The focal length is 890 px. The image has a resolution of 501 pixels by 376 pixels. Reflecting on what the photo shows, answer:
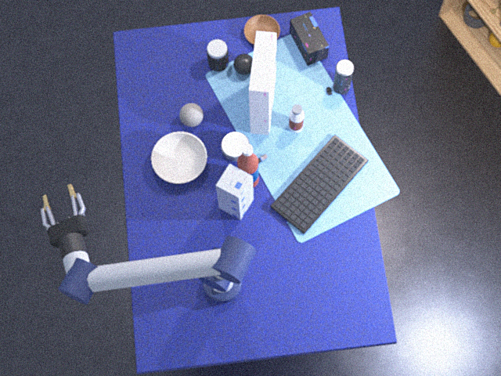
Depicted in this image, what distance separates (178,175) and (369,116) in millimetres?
1178

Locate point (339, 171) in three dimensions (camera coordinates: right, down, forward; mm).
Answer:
(262, -50, 2637)

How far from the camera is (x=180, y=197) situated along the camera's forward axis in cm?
263.9

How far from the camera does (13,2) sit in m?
3.80

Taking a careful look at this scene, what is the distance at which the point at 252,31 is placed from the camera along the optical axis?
282.2 centimetres

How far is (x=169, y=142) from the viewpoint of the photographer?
267.9cm

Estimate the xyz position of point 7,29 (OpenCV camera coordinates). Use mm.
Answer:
(-1020, -665, 3751)

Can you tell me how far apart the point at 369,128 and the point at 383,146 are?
0.10 metres

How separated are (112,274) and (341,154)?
809 millimetres

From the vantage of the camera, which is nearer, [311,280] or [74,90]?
[311,280]

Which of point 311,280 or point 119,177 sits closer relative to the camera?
point 311,280

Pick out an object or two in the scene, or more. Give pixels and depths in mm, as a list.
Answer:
- bowl (178, 157): 2678 mm
- can (343, 77): 2631 mm

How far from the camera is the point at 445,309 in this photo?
330.1cm

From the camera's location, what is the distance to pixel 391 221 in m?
3.42

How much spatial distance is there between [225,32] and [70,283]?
3.321 ft

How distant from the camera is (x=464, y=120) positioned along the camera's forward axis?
356.8 centimetres

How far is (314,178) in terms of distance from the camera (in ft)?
8.63

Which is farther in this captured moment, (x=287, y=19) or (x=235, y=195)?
(x=287, y=19)
